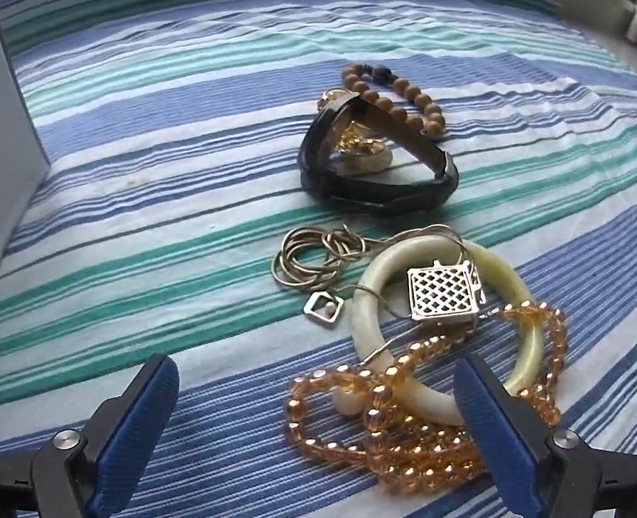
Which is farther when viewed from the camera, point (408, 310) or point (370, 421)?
point (408, 310)

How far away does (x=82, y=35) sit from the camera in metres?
0.30

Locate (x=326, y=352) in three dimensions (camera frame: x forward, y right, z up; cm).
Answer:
(13.5, 0.3, -3.3)

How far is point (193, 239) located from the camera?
15.9 cm

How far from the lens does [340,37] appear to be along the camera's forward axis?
30.1 centimetres

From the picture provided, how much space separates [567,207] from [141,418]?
9.22 inches

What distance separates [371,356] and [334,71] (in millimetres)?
218

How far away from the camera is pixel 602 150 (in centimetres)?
24.5

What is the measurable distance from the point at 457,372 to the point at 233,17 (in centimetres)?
36.6

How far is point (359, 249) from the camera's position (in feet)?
0.53

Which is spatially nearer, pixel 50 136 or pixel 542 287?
pixel 542 287

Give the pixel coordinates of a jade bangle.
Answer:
[449, 329]

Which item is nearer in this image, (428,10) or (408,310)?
(408,310)

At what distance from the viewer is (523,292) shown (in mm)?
141

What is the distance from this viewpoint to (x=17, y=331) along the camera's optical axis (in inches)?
4.84

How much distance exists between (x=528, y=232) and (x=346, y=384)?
0.13 m

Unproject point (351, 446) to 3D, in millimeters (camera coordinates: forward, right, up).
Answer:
(111, 10, -59)

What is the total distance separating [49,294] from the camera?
0.444ft
